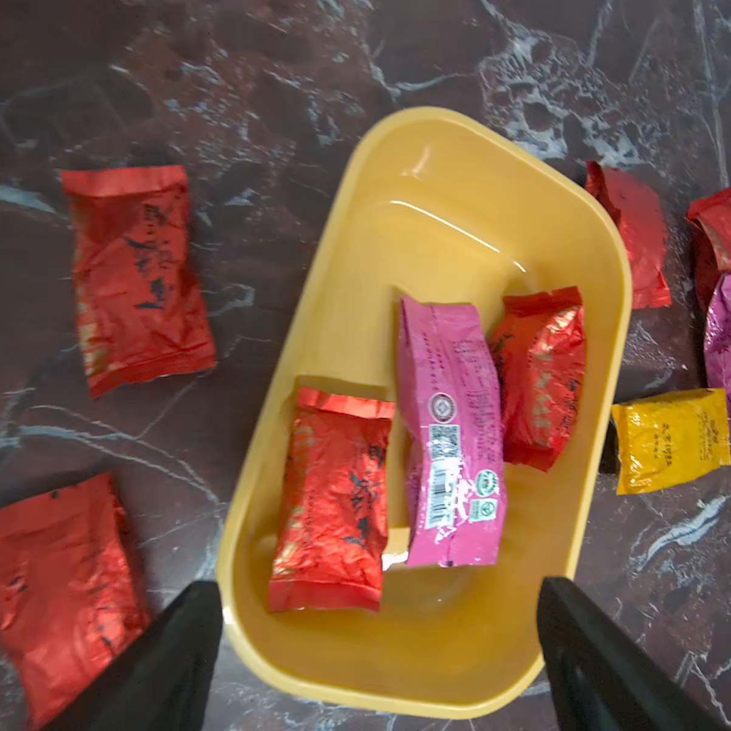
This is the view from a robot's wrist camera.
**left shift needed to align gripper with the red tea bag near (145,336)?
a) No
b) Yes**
b

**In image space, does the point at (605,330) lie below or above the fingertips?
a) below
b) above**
b

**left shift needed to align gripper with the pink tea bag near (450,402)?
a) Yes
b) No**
b

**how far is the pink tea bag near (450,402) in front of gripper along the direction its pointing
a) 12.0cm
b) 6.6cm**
a

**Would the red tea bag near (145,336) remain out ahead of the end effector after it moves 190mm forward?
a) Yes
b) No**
b

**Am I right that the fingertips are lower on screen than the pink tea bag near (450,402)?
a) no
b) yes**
b

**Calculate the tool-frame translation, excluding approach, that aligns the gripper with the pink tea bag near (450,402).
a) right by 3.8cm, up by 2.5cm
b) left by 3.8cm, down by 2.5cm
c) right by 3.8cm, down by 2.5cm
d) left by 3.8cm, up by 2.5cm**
c

